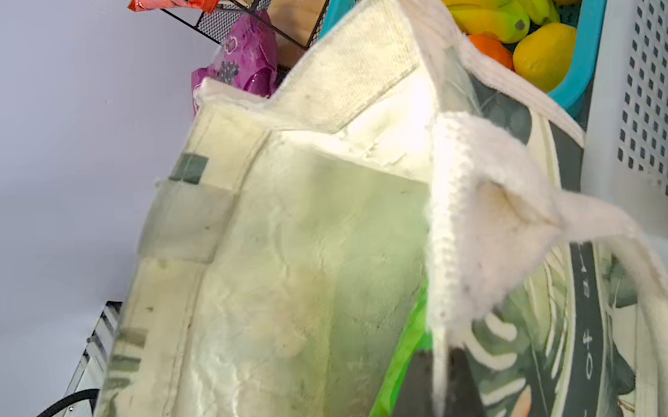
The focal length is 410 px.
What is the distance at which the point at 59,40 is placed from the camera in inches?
26.11

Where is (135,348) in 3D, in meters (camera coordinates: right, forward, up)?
(-0.089, 0.239, -0.059)

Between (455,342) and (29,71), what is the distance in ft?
2.468

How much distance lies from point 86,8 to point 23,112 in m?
0.160

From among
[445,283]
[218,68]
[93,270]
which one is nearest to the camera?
[445,283]

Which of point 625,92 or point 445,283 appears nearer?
point 445,283

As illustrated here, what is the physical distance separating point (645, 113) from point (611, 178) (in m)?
0.056

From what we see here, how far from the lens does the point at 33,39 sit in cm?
64.9

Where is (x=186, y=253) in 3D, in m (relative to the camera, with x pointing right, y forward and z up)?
(-0.071, 0.242, -0.019)

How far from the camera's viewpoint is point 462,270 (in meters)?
0.082

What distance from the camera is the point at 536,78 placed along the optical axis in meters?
0.285

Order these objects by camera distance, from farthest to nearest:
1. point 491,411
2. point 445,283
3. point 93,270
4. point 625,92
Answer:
point 93,270 → point 625,92 → point 491,411 → point 445,283

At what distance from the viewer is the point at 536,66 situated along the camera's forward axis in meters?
0.281

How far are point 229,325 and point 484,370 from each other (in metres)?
0.164

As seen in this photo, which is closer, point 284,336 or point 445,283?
point 445,283

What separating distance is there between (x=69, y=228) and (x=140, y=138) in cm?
15.9

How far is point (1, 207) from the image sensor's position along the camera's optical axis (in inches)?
28.01

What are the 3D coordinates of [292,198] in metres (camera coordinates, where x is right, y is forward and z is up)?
(-0.020, 0.242, 0.006)

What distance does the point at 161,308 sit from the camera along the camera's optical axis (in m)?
0.243

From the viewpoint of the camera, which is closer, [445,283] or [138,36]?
[445,283]

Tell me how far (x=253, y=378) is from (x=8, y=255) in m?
0.639

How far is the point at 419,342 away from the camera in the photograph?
19.3 cm

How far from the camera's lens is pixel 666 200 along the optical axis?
0.703 ft
